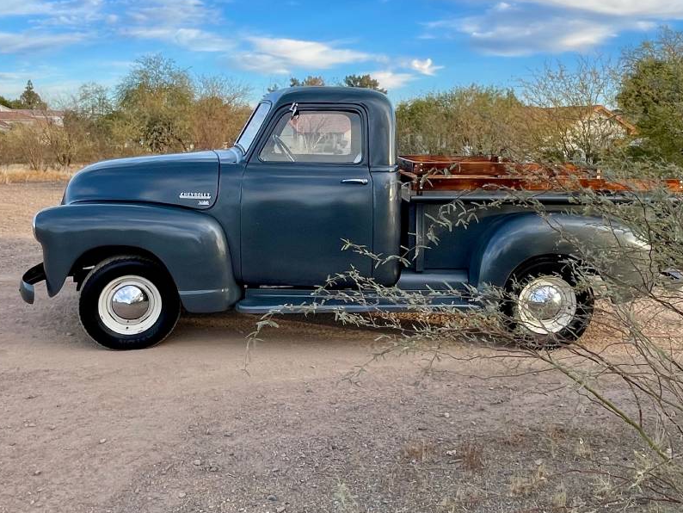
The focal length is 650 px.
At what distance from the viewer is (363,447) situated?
3.42 metres

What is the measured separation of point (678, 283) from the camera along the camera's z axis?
7.65 feet

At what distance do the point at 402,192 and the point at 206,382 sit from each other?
1952mm

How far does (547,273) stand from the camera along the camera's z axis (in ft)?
16.2

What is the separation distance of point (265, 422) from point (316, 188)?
73.0 inches

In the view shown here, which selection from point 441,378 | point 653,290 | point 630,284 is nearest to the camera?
point 630,284

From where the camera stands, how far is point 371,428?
12.0 feet

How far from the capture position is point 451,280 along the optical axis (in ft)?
16.4

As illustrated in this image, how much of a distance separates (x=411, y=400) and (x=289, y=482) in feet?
3.90

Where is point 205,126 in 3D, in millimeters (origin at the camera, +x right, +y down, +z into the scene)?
(-4617, -4399, 21831)

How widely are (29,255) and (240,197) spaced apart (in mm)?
5192

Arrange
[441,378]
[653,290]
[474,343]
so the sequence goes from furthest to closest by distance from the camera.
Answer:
[474,343] → [441,378] → [653,290]

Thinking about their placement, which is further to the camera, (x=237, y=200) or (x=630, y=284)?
(x=237, y=200)

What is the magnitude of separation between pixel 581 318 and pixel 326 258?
6.33ft

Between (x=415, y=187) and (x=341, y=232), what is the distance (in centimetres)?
65

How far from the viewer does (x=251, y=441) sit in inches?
138

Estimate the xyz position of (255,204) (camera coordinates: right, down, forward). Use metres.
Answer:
(-0.65, -0.40, 4.92)

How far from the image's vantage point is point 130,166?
16.8 feet

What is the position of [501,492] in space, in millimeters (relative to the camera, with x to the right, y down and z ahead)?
(712, 1049, 2946)

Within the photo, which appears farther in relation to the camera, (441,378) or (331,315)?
(331,315)

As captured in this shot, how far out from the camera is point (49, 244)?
4862 millimetres

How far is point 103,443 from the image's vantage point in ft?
11.4

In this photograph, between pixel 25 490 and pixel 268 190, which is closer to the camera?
pixel 25 490
